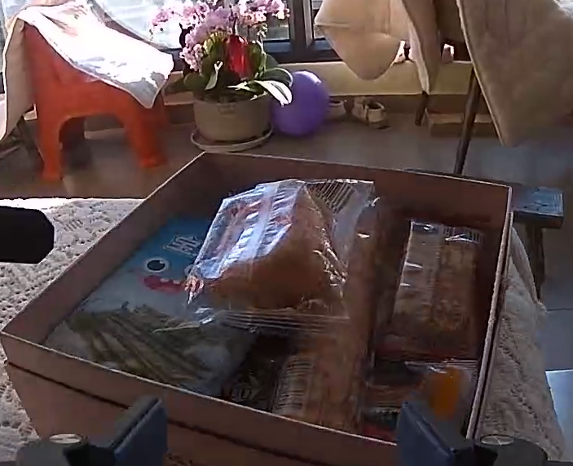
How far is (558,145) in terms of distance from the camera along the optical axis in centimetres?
181.8

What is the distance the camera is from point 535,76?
1.378 meters

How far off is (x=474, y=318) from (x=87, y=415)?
0.605ft

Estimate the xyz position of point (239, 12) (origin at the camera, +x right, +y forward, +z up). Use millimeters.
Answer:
(-143, 1774, 674)

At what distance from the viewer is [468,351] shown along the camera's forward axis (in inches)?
10.56

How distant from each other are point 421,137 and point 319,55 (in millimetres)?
492

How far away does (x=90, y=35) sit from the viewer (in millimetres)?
1774

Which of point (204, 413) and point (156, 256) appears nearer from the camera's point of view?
point (204, 413)

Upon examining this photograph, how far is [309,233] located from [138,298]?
8.9cm

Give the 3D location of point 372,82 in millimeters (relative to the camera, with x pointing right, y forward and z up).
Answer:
(293, 2032, 516)

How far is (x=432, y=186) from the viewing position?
1.111 feet

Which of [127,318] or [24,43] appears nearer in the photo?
[127,318]

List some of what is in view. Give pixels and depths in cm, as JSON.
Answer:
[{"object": "small orange snack", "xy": [443, 390], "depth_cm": 24.8}]

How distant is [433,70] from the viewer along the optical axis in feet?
5.006

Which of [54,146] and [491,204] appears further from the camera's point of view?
[54,146]

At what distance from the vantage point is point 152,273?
0.305m

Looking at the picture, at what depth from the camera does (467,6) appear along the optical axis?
128.5cm

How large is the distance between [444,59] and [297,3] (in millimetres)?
738
